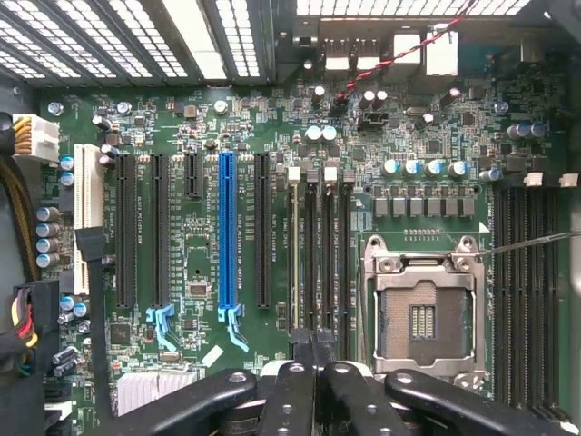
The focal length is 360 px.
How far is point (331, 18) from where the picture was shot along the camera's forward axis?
0.181m

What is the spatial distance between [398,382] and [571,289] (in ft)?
0.609

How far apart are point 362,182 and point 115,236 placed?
15.1 cm

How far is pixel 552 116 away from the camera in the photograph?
219mm

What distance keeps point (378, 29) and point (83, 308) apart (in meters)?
0.229

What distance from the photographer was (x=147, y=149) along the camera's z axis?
0.711 ft

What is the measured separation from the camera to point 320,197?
21.6cm

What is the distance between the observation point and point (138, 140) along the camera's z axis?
0.709ft

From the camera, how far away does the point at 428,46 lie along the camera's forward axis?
188mm

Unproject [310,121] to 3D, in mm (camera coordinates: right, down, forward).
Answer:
(12, -62, 217)

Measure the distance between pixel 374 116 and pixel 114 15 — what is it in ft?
0.457

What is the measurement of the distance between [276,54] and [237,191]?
3.26 inches

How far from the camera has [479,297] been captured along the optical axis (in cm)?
21.5

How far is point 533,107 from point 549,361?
156 mm

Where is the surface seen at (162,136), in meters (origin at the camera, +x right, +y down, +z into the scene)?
(-0.077, -0.052, 0.217)

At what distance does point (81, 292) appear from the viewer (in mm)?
201

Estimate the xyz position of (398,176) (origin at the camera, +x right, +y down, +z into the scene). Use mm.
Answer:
(66, -28, 217)

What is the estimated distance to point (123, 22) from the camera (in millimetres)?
149
